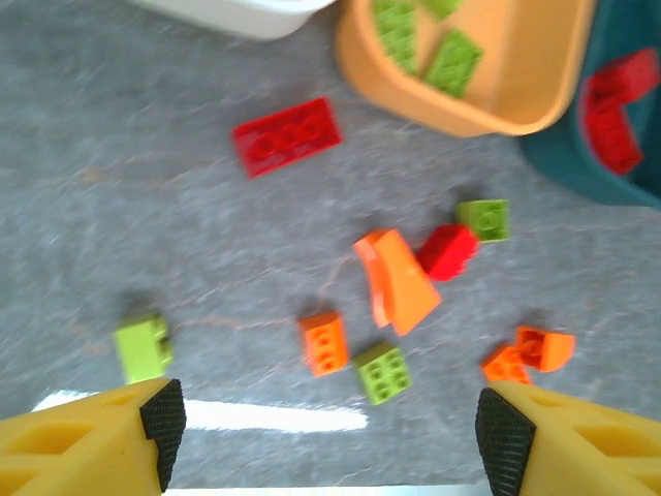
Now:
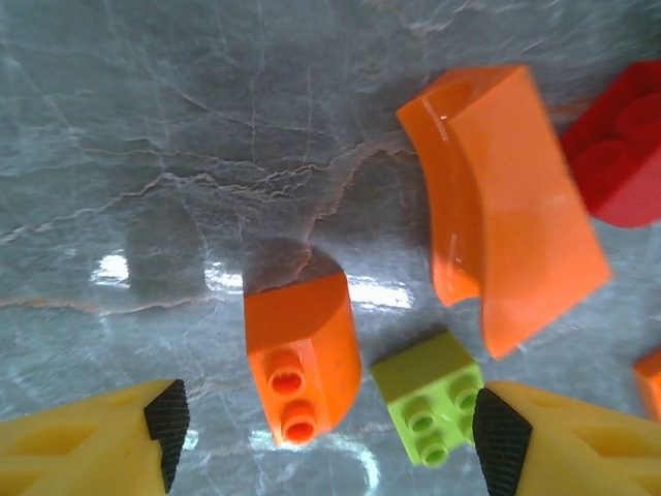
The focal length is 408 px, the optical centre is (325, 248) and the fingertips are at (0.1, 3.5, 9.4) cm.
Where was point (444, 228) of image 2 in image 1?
[375, 290]
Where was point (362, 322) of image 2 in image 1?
[347, 334]
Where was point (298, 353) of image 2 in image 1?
[328, 329]
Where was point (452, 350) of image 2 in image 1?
[388, 346]
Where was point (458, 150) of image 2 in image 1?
[376, 257]
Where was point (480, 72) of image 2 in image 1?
[381, 231]
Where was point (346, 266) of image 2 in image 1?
[339, 307]
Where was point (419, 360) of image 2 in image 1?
[373, 351]
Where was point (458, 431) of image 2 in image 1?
[393, 381]
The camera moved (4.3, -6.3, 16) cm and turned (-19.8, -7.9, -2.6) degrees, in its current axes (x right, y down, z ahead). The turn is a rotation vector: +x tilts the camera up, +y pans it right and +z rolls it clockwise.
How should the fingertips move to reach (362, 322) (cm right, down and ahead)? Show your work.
Match in image 1: (347, 334)
Lens distortion: small
Without the rotation = (347, 334) rotated by (19.8, 7.9, 2.6) degrees = (403, 194)
Parallax in y = 194 - 322 = -128 px
Pixels from centre = 194 - 248 = -54 px
Depth = (focal length * move down - pixels from centre * move ahead) / parallax = (408 * (-6.3) - (-54) * 16) / (-128) = (-2570.4 - (-864)) / (-128) = -1706.4 / (-128) = 13.3 cm
Right of the camera = (x - centre x) * depth / focal length = (362 - 325) * 13.3 / 408 = 1.2 cm
Down from the camera = (y - centre y) * depth / focal length = (322 - 248) * 13.3 / 408 = 2.4 cm
From the fingertips = (right, down, depth) - fingertips = (1.2, 2.4, 13.3) - (0.1, 3.5, 9.4) = (1.1, -1.1, 3.9) cm
Between the fingers? no
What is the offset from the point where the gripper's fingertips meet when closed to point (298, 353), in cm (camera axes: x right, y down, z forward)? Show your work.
Match in image 1: (328, 329)
Lens distortion: small
Without the rotation = (328, 329) rotated by (19.8, 7.9, 2.6) degrees = (384, 188)
Parallax in y = 188 - 353 = -165 px
Pixels from centre = 188 - 248 = -60 px
Depth = (focal length * move down - pixels from centre * move ahead) / parallax = (408 * (-6.3) - (-60) * 16) / (-165) = (-2570.4 - (-960)) / (-165) = -1610.4 / (-165) = 9.8 cm
Right of the camera = (x - centre x) * depth / focal length = (298 - 325) * 9.8 / 408 = -0.6 cm
Down from the camera = (y - centre y) * depth / focal length = (353 - 248) * 9.8 / 408 = 2.5 cm
From the fingertips = (right, down, depth) - fingertips = (-0.6, 2.5, 9.8) - (0.1, 3.5, 9.4) = (-0.7, -1.0, 0.4) cm
Between the fingers? maybe
